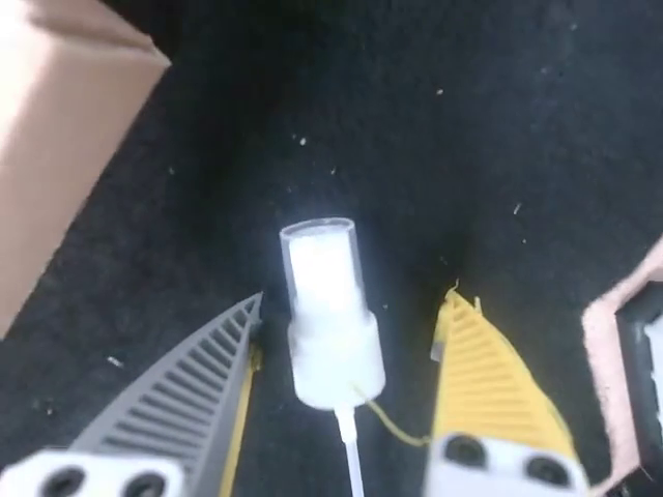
From the camera, how far is point (103, 339)?
0.139 meters
Could you figure out which of point (160, 422) and point (514, 346) is farther away?
point (514, 346)
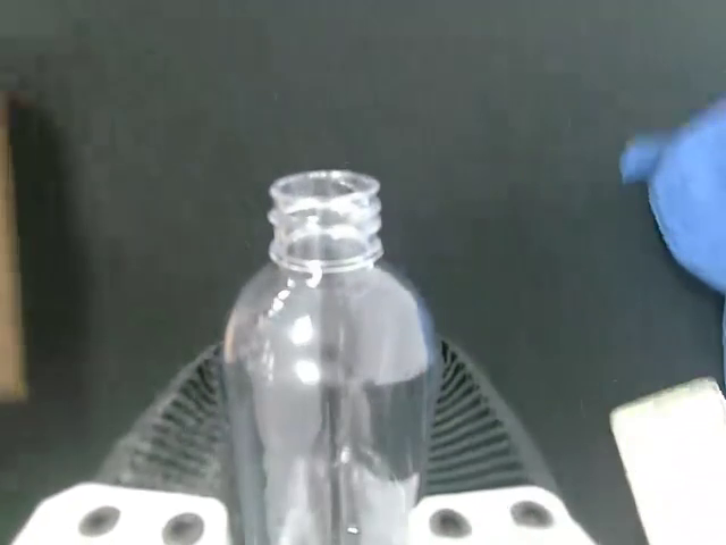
From the camera, how far is point (108, 99)?
0.274 meters
Could you figure out which of point (169, 83) and point (478, 522) is farther away?
point (169, 83)
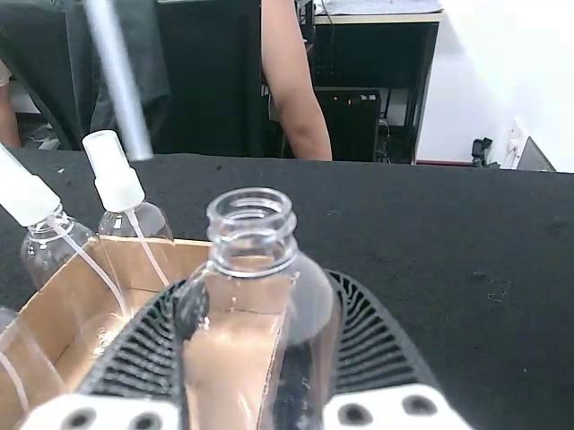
From the camera, how far is point (295, 357)?
0.104 meters
Could you figure out which of the cardboard box at pixel (72, 296) and point (51, 198) is farther away?
the cardboard box at pixel (72, 296)
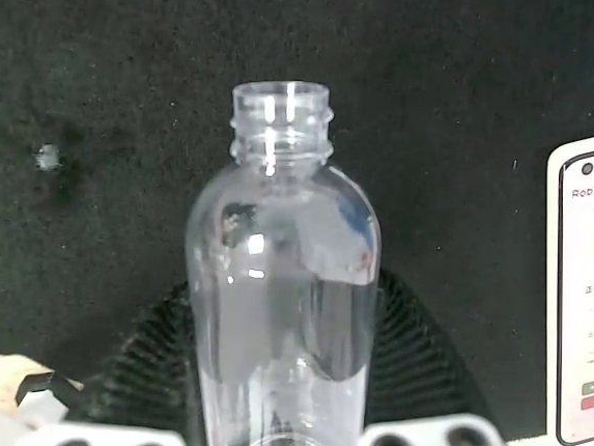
From the camera, how far is point (435, 433)?
0.078 meters
